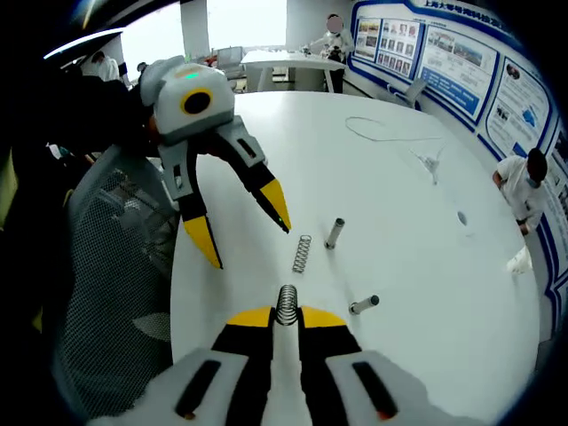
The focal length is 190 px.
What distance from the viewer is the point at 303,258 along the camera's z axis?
24.5 centimetres

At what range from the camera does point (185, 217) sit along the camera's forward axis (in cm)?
14.1

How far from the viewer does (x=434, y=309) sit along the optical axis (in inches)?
7.75

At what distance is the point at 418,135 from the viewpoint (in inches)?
20.30

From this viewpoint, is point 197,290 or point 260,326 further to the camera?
point 197,290

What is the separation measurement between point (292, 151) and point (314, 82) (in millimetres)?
2919

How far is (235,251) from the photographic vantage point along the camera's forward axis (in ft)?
0.818

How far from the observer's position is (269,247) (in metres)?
0.256

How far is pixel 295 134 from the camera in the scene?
428 millimetres

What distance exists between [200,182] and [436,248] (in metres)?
0.459

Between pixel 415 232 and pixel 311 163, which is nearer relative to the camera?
pixel 415 232

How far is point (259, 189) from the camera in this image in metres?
0.165

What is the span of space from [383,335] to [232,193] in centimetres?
32.2

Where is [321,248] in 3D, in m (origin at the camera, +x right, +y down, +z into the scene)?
(0.048, 0.041, 0.257)

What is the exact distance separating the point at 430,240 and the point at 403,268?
0.099m

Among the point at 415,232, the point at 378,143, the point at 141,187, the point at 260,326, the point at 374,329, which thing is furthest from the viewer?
the point at 378,143

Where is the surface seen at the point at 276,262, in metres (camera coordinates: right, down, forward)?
(-0.014, 0.057, 0.243)
